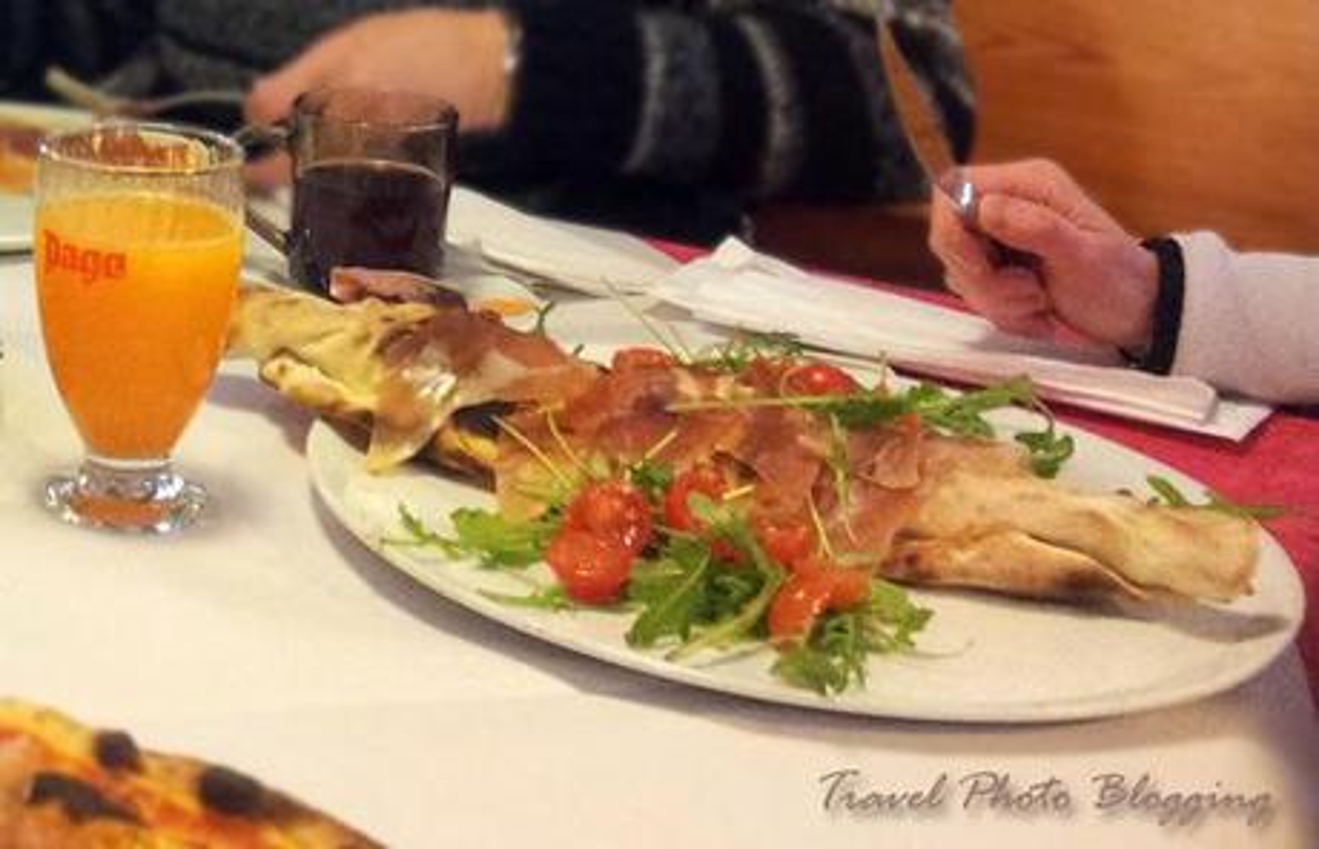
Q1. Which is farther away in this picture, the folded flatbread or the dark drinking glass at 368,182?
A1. The dark drinking glass

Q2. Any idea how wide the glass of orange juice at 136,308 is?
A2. 0.2 ft

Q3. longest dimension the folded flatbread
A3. 1.2 ft

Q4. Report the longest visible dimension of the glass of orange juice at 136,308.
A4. 0.5 ft

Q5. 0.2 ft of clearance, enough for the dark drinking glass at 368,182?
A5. No

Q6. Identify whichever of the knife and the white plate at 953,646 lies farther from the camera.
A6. The knife

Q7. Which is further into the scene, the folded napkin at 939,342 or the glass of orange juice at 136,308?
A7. The folded napkin

